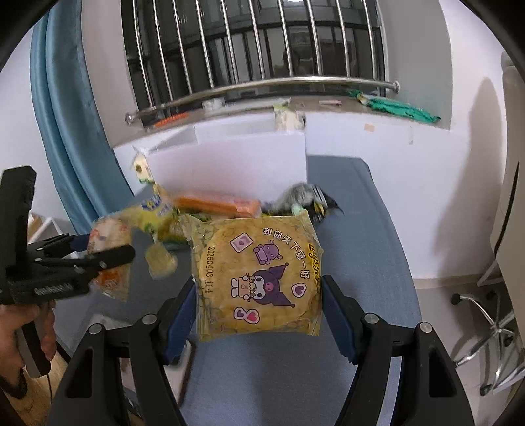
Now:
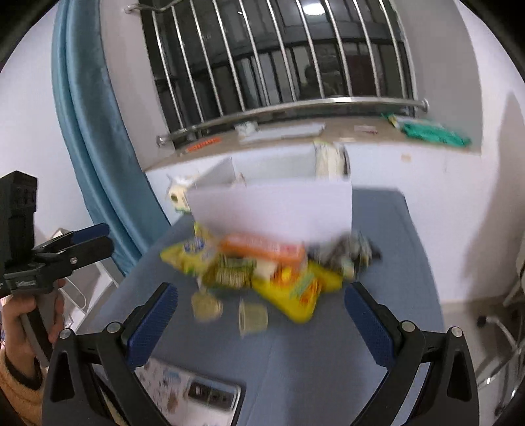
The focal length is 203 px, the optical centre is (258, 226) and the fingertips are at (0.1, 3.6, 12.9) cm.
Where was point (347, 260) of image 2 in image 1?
[300, 206]
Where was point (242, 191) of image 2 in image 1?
[200, 146]
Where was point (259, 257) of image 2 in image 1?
[213, 211]
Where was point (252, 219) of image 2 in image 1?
[208, 176]
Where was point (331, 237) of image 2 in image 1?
[285, 189]
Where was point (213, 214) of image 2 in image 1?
[171, 173]
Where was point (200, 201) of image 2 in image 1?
[160, 160]
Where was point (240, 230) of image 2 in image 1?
[197, 188]
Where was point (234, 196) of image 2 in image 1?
[191, 153]
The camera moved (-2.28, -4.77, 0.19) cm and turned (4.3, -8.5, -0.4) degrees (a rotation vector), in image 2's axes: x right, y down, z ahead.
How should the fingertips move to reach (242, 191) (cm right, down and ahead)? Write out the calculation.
Same point in image 1: (200, 146)
Lens distortion: too large to triangulate
Estimated depth ≈ 30.5 cm
Right of the camera = (x - centre x) * depth / focal length = (242 - 258) * 30.5 / 203 = -2.4 cm
Down from the camera = (y - centre y) * depth / focal length = (191 - 226) * 30.5 / 203 = -5.3 cm
Offset = (right, down, depth) - fingertips = (-2.4, -5.3, 30.5) - (0.1, 3.6, 12.9) = (-2.5, -8.9, 17.6) cm
If I closed now, would that point be between the fingertips? no
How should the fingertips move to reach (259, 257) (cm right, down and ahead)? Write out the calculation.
Same point in image 1: (213, 211)
Lens distortion: small
Corrected for the turn = (213, 211) rotated by (-4.3, 8.5, 0.4) degrees = (244, 226)
Disparity in y = 226 - 257 = -31 px
Pixels from centre = 226 - 226 = 0 px
Depth = (focal length * move down - pixels from centre * move ahead) / disparity = (203 * (-4.77) - 0 * 0.19) / (-31) = (-968.31 - 0) / (-31) = -968.31 / (-31) = 31.2 cm
Right of the camera = (x - centre x) * depth / focal length = (259 - 258) * 31.2 / 203 = 0.2 cm
Down from the camera = (y - centre y) * depth / focal length = (257 - 226) * 31.2 / 203 = 4.8 cm
Offset = (right, down, depth) - fingertips = (0.2, 4.8, 31.2) - (0.1, 3.6, 12.9) = (0.1, 1.2, 18.3) cm
If I closed now, would that point be between the fingertips? no
